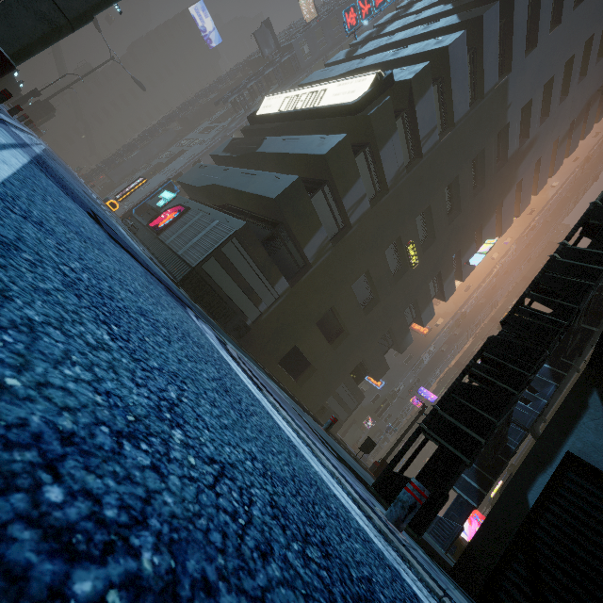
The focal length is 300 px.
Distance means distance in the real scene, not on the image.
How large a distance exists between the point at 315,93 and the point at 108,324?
19.7 metres

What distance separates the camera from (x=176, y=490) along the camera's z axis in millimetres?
756

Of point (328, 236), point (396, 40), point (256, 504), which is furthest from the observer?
point (396, 40)

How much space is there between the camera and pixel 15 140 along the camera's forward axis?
523 cm

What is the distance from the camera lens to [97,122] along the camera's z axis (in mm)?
78812

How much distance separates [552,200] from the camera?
133 feet

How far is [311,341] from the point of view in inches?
664

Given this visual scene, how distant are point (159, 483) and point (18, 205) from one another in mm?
1970

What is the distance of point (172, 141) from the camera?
154ft

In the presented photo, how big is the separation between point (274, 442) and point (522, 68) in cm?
2722

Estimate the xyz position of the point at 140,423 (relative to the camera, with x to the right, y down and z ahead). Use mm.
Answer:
(-469, 356, 880)

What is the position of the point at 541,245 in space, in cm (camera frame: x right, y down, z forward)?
(3693, -863, 4644)

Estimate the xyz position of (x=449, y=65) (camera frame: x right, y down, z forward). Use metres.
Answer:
(7.52, -11.96, 15.27)

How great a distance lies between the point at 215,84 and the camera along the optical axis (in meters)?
47.9

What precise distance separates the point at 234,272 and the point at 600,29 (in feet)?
114

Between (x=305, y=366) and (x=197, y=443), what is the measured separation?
57.8ft

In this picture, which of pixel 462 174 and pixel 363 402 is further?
pixel 363 402

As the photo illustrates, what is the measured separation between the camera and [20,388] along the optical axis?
0.61m

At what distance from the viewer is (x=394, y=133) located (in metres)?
14.7

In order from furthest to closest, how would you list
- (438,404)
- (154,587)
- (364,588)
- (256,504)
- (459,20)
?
(459,20)
(438,404)
(364,588)
(256,504)
(154,587)

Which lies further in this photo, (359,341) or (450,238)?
(450,238)

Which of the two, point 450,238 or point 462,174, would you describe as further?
point 450,238

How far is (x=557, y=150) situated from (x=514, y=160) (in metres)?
8.41
